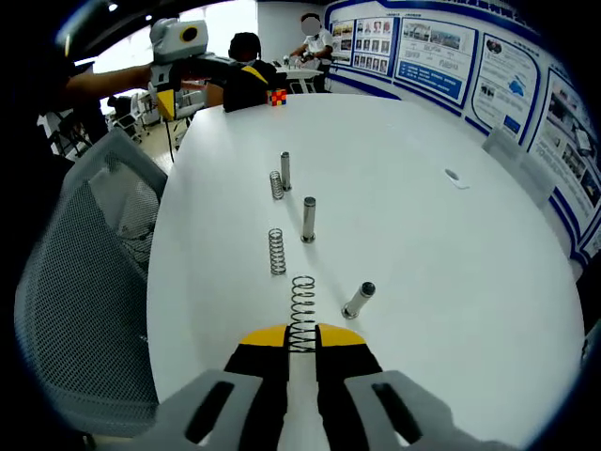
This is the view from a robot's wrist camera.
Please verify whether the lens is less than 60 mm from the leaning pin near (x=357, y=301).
nope
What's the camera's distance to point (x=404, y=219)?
256 mm
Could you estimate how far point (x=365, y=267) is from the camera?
208 mm
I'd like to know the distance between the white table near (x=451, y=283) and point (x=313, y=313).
177 mm
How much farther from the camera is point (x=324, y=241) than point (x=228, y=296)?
46 mm
